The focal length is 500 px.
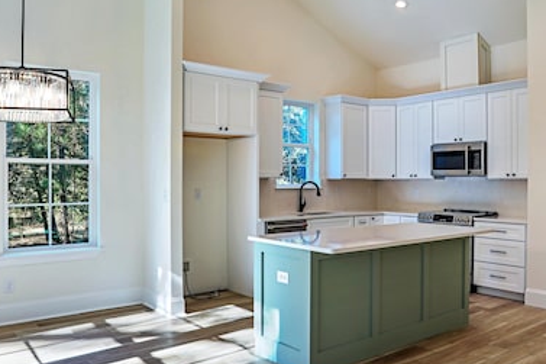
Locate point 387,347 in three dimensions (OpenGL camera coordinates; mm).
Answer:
(867, -1248, -3754)

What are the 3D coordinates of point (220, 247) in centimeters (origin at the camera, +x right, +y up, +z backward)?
(-62, -78, -595)

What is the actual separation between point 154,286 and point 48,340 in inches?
46.7

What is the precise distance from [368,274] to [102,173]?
2948 millimetres

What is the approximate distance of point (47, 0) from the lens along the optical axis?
4.70 meters

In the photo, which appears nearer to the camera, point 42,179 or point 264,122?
point 42,179

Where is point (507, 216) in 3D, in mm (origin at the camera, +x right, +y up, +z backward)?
(2792, -412, -5866)

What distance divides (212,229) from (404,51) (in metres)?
3.61

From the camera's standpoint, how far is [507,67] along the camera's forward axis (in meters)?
6.04

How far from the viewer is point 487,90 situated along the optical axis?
5745 millimetres

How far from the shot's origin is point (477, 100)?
585 cm

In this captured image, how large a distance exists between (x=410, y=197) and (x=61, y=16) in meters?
4.90

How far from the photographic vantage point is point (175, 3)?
4.82 meters

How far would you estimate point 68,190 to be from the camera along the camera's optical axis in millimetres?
4990

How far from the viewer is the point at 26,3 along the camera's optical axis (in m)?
4.58

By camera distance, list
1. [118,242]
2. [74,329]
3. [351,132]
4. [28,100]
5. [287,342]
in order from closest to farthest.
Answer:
1. [28,100]
2. [287,342]
3. [74,329]
4. [118,242]
5. [351,132]

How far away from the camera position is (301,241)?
3467 millimetres

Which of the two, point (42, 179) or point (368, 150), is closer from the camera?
point (42, 179)

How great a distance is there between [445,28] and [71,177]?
4681 mm

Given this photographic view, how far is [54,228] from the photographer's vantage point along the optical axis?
194 inches

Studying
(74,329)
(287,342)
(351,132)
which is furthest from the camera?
(351,132)

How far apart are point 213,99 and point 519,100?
3.38 meters

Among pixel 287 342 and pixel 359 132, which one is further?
pixel 359 132
